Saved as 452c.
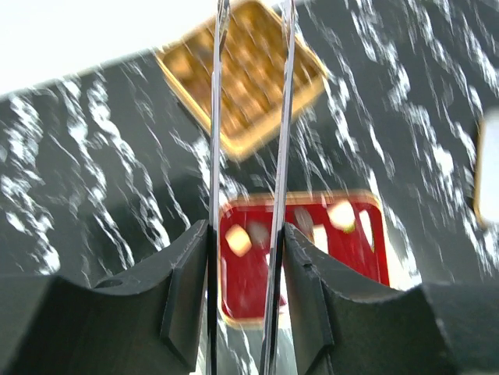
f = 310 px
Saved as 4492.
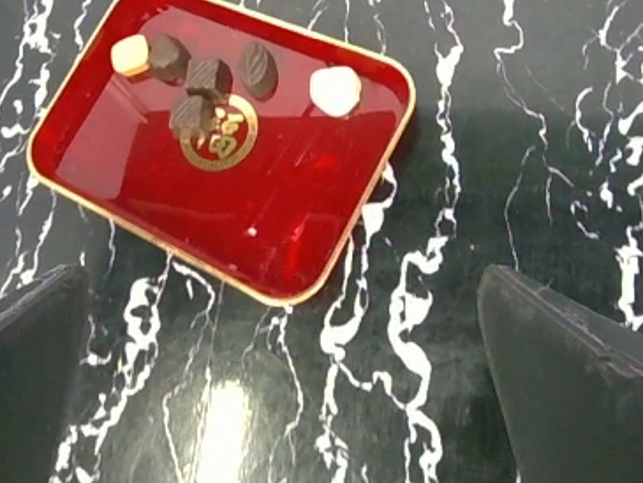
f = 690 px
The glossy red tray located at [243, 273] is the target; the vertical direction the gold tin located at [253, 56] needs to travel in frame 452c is down.
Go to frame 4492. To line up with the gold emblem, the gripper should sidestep left.
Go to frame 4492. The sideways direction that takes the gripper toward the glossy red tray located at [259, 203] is left.
